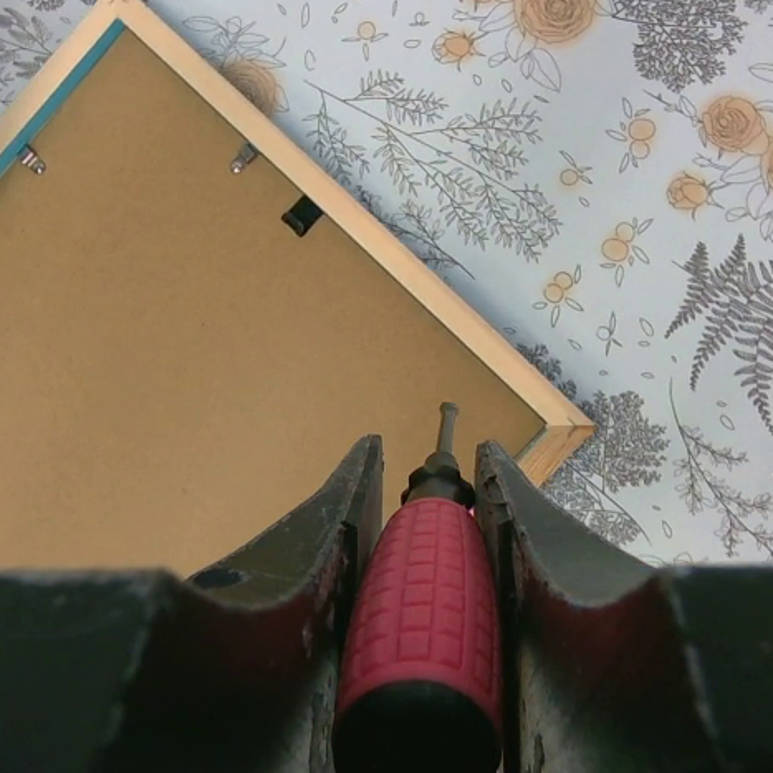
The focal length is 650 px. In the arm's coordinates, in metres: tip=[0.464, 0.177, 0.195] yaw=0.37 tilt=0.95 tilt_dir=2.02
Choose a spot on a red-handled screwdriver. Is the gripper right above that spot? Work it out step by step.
Red-handled screwdriver: at (419, 666)
Spot straight below the gripper: (428, 454)
Offset right in the image ≈ 0.006 m
Offset up in the image ≈ -0.024 m
Image right, in the arm's axes = (cos(yaw), sin(yaw)) = (cos(0.37), sin(0.37)) = (0.932, 0.362)
Image up, in the arm's axes = (-sin(yaw), cos(yaw)) = (-0.362, 0.932)
Move = offset right · image right + offset up · image up = 0.006 · (0.932, 0.362) + (-0.024) · (-0.362, 0.932) = (0.014, -0.020) m
New position = tip + move = (0.464, 0.177) + (0.014, -0.020) = (0.478, 0.157) m
Length of the move = √(0.014² + (-0.020)²) = 0.024 m
Lined up (within 0.02 m)? 0.024 ≥ 0.02, so no
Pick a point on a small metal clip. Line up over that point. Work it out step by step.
Small metal clip: at (247, 153)
Spot straight below the gripper: (428, 454)
Offset right in the image ≈ -0.110 m
Offset up in the image ≈ 0.145 m
Image right, in the arm's axes = (cos(yaw), sin(yaw)) = (cos(0.37), sin(0.37)) = (0.932, 0.362)
Image up, in the arm's axes = (-sin(yaw), cos(yaw)) = (-0.362, 0.932)
Move = offset right · image right + offset up · image up = -0.110 · (0.932, 0.362) + 0.145 · (-0.362, 0.932) = (-0.155, 0.095) m
New position = tip + move = (0.464, 0.177) + (-0.155, 0.095) = (0.309, 0.272) m
Length of the move = √((-0.155)² + 0.095²) = 0.182 m
Already lined up (within 0.02 m)? 0.182 ≥ 0.02, so no
